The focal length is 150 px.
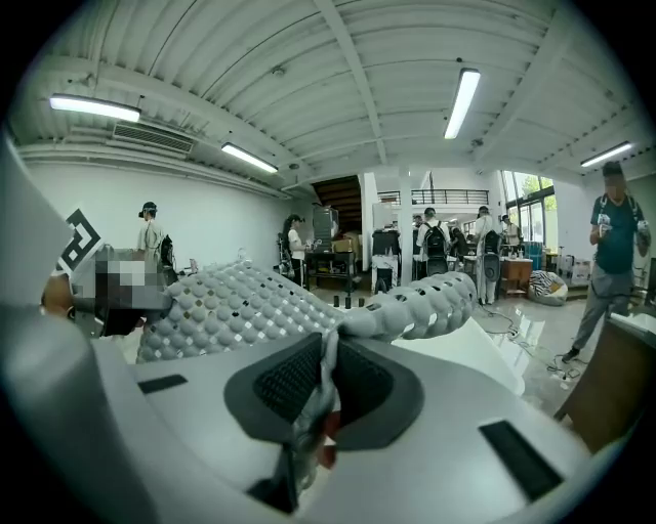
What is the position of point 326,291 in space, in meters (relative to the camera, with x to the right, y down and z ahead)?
(-0.068, 0.713, 3.273)

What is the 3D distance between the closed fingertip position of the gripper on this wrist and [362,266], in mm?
3526

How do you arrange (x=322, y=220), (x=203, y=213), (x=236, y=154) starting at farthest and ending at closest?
(x=322, y=220)
(x=203, y=213)
(x=236, y=154)

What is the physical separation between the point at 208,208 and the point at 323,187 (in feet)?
9.17

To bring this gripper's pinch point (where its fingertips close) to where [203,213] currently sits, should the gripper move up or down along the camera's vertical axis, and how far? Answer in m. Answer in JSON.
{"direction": "up", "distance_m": 0.955}

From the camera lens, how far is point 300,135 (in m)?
2.09

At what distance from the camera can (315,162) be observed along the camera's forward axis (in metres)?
3.03

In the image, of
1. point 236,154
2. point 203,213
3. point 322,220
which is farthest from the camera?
point 322,220

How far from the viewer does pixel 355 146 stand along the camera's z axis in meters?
2.47

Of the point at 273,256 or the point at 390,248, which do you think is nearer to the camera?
the point at 390,248

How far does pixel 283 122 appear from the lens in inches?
67.91

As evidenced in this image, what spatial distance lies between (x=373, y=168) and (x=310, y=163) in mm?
1378

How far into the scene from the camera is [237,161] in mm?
2559

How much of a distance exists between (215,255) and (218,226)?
618mm

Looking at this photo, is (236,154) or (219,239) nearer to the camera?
(236,154)

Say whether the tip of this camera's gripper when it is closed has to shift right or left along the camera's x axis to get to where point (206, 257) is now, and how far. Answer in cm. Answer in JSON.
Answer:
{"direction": "left", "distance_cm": 247.2}

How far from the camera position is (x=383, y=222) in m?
4.22

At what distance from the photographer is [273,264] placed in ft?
14.44

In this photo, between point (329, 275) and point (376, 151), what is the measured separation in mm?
2722

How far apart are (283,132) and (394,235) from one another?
9.185 feet

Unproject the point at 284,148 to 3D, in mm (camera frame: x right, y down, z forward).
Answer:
(-816, -1981, 2382)

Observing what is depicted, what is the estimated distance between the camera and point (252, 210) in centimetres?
361.9

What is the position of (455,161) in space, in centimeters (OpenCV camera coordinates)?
(247.5, -191.2, 221.5)

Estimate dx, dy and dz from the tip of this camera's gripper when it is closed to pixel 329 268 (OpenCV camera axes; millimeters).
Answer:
(6, 181, 3313)

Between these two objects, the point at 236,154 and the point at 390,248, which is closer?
the point at 236,154

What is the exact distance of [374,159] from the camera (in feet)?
9.05

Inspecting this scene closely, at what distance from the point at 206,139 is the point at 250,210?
2.04 m
